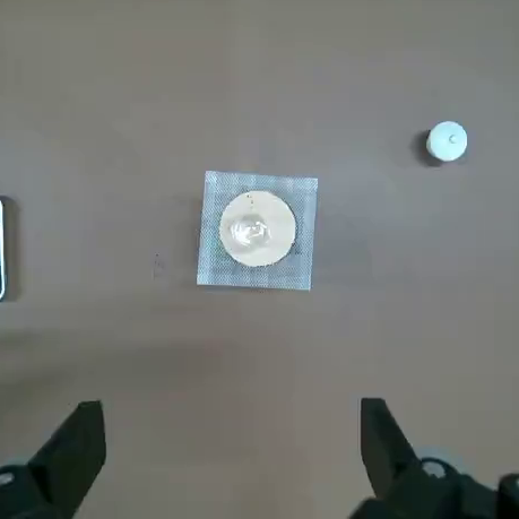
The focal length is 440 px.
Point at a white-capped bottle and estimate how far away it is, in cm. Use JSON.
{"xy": [447, 141], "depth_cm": 57.2}
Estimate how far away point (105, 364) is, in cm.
61.3
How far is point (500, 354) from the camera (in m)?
0.61
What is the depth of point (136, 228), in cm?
60.9
